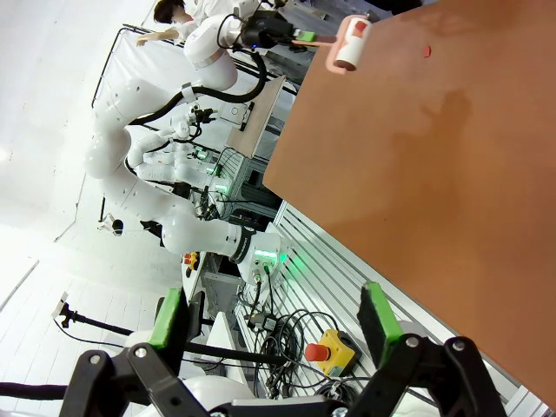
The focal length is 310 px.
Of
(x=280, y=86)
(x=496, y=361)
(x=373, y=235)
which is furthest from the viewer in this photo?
(x=280, y=86)

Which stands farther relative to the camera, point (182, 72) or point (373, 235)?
point (182, 72)

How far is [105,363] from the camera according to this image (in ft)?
0.274

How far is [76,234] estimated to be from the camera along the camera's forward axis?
3447 millimetres

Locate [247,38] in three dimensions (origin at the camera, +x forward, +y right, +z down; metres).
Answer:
(0.617, -0.069, -0.388)

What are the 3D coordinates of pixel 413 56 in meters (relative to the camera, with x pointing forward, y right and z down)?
(0.593, 0.301, -0.353)

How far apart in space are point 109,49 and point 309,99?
3.022m

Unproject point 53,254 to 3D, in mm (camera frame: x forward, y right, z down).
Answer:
(2976, -2614, 458)

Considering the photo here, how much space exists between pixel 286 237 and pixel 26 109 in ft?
12.094

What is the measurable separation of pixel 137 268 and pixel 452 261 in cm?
386.7

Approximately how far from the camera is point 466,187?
404mm

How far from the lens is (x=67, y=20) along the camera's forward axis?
2.538 m

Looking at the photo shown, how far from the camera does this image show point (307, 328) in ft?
2.534

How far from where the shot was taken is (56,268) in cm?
281.2

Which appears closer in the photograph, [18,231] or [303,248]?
[303,248]

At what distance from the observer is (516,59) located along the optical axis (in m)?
0.342

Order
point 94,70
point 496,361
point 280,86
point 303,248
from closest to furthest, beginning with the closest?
point 496,361 → point 303,248 → point 280,86 → point 94,70

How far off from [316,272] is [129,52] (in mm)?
3228

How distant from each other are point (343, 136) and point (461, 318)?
1.858ft

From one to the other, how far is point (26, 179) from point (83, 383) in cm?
422.5

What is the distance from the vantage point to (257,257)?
100.3cm

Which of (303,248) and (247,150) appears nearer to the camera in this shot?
(303,248)

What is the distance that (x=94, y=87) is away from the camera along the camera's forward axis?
9.574 feet
